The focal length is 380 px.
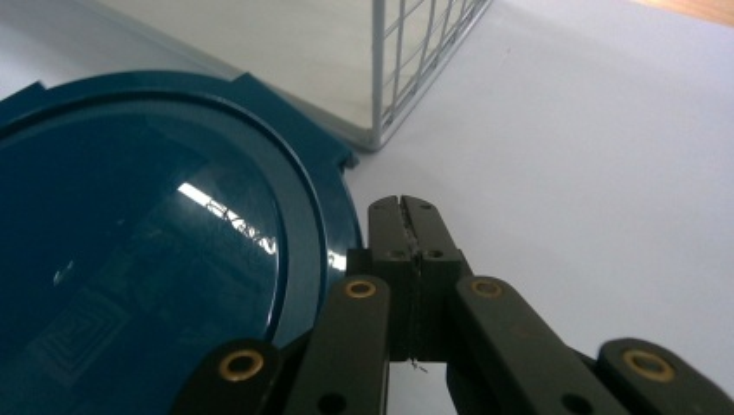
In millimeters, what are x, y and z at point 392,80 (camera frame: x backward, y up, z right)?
(-203, 68, 14)

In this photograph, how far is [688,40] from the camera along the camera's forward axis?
0.785 feet

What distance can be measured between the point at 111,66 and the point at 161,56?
3.1cm

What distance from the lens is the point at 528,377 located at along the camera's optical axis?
4.9cm

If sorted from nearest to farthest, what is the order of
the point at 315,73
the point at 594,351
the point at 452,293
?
1. the point at 452,293
2. the point at 594,351
3. the point at 315,73

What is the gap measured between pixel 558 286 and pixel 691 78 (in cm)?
16.8

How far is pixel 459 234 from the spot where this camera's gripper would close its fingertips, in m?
0.07

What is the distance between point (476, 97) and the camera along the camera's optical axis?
21.4 centimetres

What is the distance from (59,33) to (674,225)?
0.38m

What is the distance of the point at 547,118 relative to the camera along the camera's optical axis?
20.8 cm

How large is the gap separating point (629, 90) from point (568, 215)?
10.0cm

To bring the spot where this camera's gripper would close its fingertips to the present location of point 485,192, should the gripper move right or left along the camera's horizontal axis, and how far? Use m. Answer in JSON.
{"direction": "right", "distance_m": 0.050}

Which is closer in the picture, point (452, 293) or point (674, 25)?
point (452, 293)

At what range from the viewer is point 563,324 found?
155 mm

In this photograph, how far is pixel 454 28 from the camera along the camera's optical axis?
8.86 inches

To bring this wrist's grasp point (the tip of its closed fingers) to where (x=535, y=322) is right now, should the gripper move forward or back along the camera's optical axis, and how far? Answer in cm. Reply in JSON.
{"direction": "back", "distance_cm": 5.1}

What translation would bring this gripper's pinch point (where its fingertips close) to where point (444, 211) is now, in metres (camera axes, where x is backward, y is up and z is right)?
(-0.069, 0.004, 0.028)

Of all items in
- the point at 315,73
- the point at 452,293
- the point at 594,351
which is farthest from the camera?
the point at 315,73

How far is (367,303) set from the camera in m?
0.07

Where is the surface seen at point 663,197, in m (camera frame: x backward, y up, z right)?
(-0.184, 0.004, 0.147)

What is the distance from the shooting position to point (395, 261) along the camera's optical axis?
79 millimetres

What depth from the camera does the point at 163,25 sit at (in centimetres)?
22.8

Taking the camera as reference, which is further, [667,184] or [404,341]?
[667,184]

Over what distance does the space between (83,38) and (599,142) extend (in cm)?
32.2

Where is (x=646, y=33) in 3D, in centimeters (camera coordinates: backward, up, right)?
(-24.2, 11.2, 18.1)

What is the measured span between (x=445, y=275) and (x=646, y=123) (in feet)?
0.65

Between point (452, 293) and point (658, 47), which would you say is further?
point (658, 47)
